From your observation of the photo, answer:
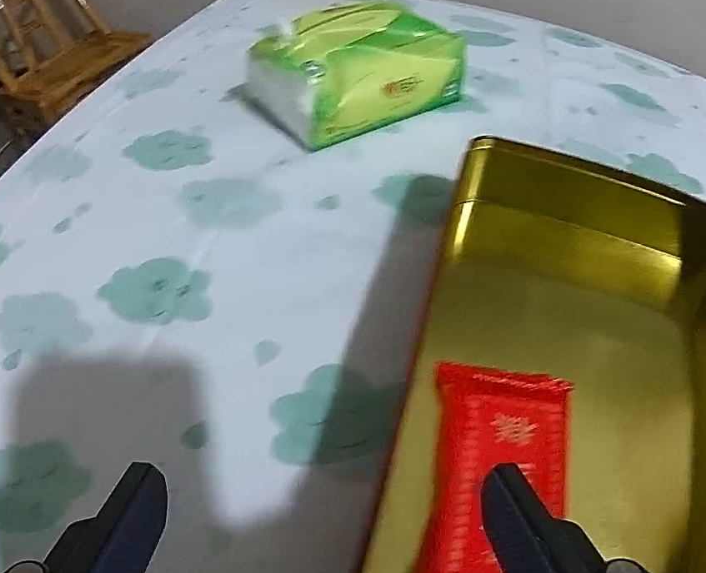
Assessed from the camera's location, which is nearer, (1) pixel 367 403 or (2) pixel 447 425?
(2) pixel 447 425

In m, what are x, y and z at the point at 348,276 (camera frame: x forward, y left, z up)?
(0.261, 0.002, 0.005)

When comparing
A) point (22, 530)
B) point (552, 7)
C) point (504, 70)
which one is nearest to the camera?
point (22, 530)

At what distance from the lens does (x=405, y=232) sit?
28.3cm

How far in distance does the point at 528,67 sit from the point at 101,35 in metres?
1.359

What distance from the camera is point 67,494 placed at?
0.184m

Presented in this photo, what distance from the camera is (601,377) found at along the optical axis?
0.738ft

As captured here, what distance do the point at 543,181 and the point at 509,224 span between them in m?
0.032

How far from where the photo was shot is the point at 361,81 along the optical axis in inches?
12.40

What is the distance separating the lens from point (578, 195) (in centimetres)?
26.6

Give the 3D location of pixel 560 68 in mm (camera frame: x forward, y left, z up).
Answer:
(432, -198, 211)

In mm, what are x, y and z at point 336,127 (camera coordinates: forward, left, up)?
(320, 10, 102)

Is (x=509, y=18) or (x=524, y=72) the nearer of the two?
(x=524, y=72)

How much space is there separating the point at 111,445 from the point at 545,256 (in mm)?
241

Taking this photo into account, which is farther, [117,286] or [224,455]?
[117,286]

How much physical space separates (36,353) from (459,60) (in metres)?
0.331

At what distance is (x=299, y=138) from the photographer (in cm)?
33.1

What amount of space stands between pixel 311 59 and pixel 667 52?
110.9 centimetres

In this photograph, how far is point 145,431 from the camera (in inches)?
8.09

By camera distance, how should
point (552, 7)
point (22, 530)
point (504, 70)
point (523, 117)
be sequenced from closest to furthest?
point (22, 530), point (523, 117), point (504, 70), point (552, 7)

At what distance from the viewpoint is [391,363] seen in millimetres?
230

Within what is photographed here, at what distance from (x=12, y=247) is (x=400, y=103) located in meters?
0.274

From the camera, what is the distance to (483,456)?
7.32 inches
